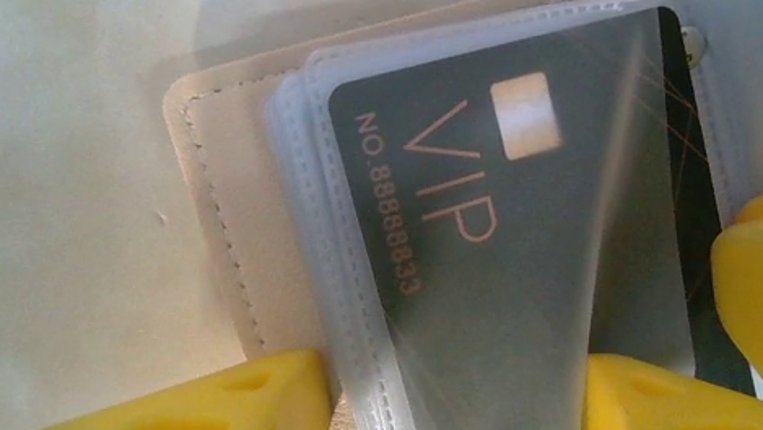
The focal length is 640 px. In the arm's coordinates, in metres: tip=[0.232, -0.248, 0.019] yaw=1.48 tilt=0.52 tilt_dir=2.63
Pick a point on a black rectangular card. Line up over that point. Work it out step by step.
Black rectangular card: pixel (472, 212)
Spot straight below the gripper: (451, 384)
Offset right in the image: about 0.002 m
Offset up in the image: about 0.025 m
Image right, in the arm's axes = (cos(yaw), sin(yaw)) = (cos(1.48), sin(1.48)) = (0.091, 0.996)
Image up, in the arm's axes = (-sin(yaw), cos(yaw)) = (-0.996, 0.091)
Move = offset right * image right + offset up * image up = 0.002 * (0.091, 0.996) + 0.025 * (-0.996, 0.091) = (-0.025, 0.004) m
Target = tip + move = (0.232, -0.248) + (-0.025, 0.004) = (0.207, -0.244) m
Length of the move = sqrt((-0.025)^2 + 0.004^2) = 0.025 m
Lined up before moving (within 0.02 m)? 0.025 >= 0.02, so no
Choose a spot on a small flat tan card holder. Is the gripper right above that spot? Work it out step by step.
Small flat tan card holder: pixel (213, 193)
Spot straight below the gripper: (451, 384)
Offset right in the image: about -0.035 m
Offset up in the image: about 0.028 m
Image right, in the arm's axes = (cos(yaw), sin(yaw)) = (cos(1.48), sin(1.48)) = (0.091, 0.996)
Image up, in the arm's axes = (-sin(yaw), cos(yaw)) = (-0.996, 0.091)
Move = offset right * image right + offset up * image up = -0.035 * (0.091, 0.996) + 0.028 * (-0.996, 0.091) = (-0.031, -0.032) m
Target = tip + move = (0.232, -0.248) + (-0.031, -0.032) = (0.201, -0.280) m
Length of the move = sqrt((-0.031)^2 + (-0.032)^2) = 0.045 m
Lined up (within 0.02 m)? 0.045 >= 0.02, so no
